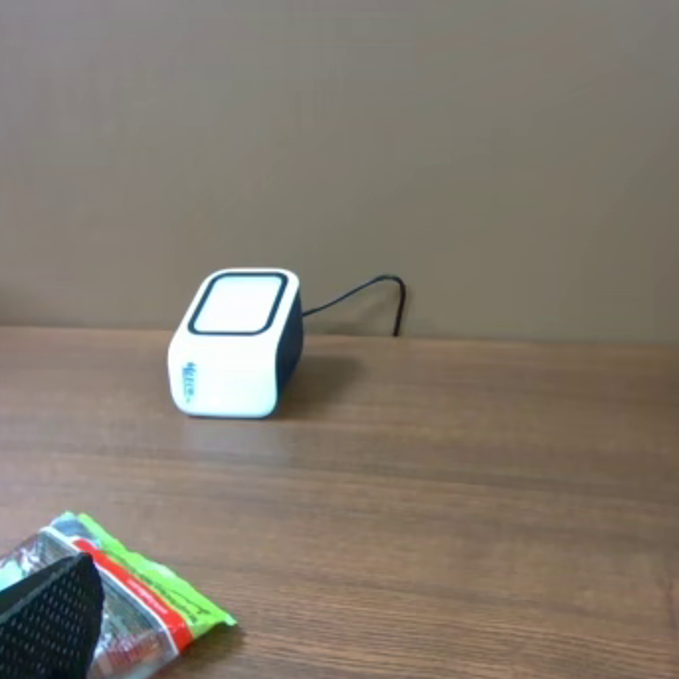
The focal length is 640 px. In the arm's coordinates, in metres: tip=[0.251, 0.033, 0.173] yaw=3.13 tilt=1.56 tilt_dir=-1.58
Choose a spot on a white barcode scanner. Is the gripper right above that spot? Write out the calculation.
White barcode scanner: pixel (238, 337)
Going straight down, the gripper lands: below the picture
Offset right in the picture ≈ -0.144 m
Offset up in the picture ≈ 0.388 m
Picture right, in the arm's axes = (cos(yaw), sin(yaw)) = (cos(3.13), sin(3.13)) = (-1.000, 0.012)
Picture up, in the arm's axes = (-sin(yaw), cos(yaw)) = (-0.012, -1.000)
Move = offset right · picture right + offset up · picture up = -0.144 · (-1.000, 0.012) + 0.388 · (-0.012, -1.000) = (0.139, -0.390) m
Target = tip + move = (0.251, 0.033) + (0.139, -0.390) = (0.390, -0.357) m
Distance to move = √(0.139² + (-0.390)²) = 0.414 m
Lined up (within 0.02 m)? 0.414 ≥ 0.02, so no
